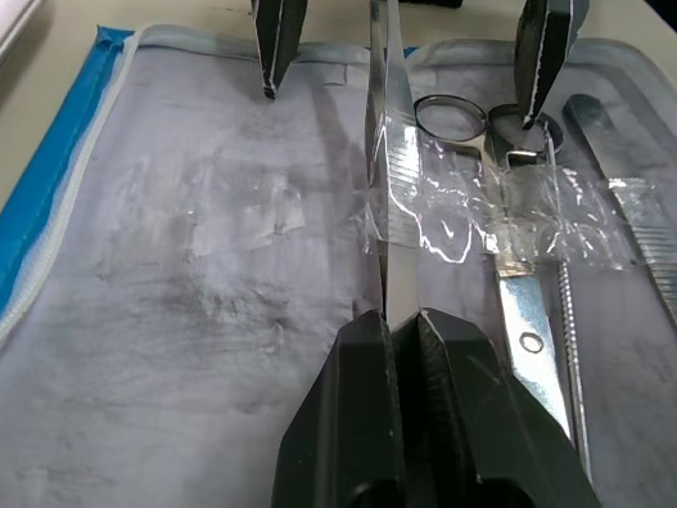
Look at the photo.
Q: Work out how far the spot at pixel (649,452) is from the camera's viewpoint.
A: 3.4 in.
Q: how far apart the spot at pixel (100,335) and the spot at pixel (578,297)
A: 3.9 in.
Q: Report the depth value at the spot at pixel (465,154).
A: 5.4 in.
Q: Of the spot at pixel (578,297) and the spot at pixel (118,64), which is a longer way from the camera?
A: The spot at pixel (118,64).
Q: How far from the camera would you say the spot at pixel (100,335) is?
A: 3.9 in.
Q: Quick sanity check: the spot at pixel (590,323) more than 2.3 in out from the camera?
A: Yes.
